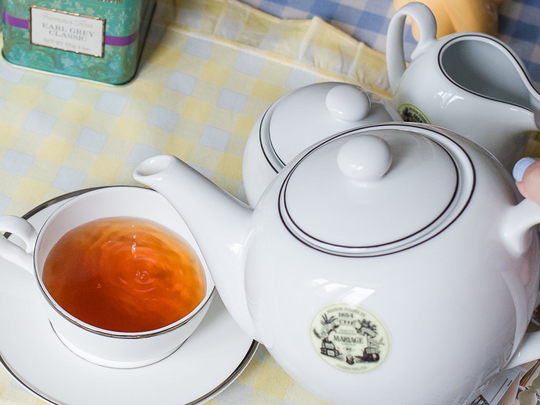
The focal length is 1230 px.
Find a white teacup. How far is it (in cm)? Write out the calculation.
Pixel: (67, 221)
Opposite edges: (50, 216), (174, 351)
Size in pixels = sqrt((174 - 50)**2 + (351 - 216)**2) = 183 px
Real size ~ 9.4 cm
Depth = focal length * real size / size in pixels = 1230 * 9.4 / 183 = 63.2 cm
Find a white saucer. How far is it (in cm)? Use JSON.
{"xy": [94, 380], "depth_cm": 62.5}
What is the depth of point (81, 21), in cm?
72.7
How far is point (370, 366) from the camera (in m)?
0.536
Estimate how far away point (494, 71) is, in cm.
66.8
